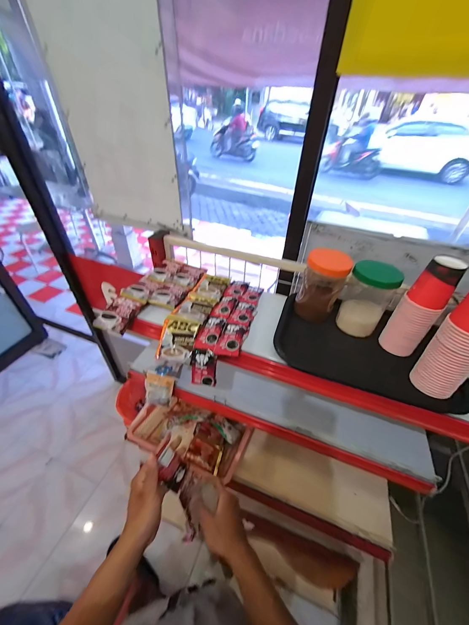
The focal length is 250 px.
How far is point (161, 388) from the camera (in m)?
0.731
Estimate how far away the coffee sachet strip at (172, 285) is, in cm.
69.3
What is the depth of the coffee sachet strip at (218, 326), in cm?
63.6
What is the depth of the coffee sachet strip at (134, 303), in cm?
67.4
